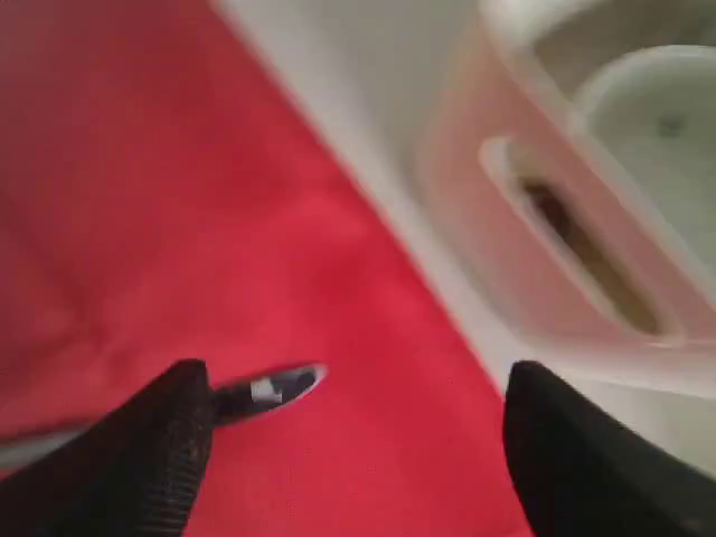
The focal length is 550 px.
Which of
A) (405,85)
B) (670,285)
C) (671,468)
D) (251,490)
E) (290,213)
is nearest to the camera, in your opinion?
(671,468)

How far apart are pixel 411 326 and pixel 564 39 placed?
0.679 feet

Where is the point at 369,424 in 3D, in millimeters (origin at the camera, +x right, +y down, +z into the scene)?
(6, 83, 255)

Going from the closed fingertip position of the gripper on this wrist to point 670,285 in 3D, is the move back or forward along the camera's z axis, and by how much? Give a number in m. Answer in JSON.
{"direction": "forward", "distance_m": 0.028}

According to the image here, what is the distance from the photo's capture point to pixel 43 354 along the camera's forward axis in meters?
0.237

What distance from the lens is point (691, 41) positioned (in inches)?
13.14

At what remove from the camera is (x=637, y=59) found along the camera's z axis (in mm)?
266

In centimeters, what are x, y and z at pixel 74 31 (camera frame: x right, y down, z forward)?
(-14.3, -10.9, 28.4)

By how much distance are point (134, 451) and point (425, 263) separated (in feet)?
0.707

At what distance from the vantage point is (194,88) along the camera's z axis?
0.946ft

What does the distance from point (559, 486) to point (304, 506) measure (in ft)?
0.576

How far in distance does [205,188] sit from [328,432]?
130 millimetres

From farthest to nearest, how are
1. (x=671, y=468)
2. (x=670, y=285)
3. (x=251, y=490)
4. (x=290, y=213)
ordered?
(x=290, y=213) > (x=251, y=490) > (x=670, y=285) > (x=671, y=468)

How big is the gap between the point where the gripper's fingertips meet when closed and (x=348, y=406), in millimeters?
142

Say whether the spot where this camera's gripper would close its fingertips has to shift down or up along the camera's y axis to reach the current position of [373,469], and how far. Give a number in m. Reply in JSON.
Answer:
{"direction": "down", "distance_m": 0.068}

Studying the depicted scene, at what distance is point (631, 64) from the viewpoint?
26.6 centimetres

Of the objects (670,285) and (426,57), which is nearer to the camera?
(670,285)

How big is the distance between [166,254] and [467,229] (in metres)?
0.139

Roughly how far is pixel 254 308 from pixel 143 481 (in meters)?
0.175

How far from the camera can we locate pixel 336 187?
28.6 cm

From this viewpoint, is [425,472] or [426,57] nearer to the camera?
[425,472]

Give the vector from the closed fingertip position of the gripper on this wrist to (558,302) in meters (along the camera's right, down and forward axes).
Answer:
(0.075, -0.012, 0.088)

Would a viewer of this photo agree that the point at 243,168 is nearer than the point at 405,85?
Yes

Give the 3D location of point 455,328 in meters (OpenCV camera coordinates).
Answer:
(0.050, 0.041, 0.275)

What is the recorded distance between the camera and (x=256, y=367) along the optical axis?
0.253 m

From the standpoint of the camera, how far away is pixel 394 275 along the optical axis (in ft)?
0.907

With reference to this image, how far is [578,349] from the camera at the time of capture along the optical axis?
0.218 meters
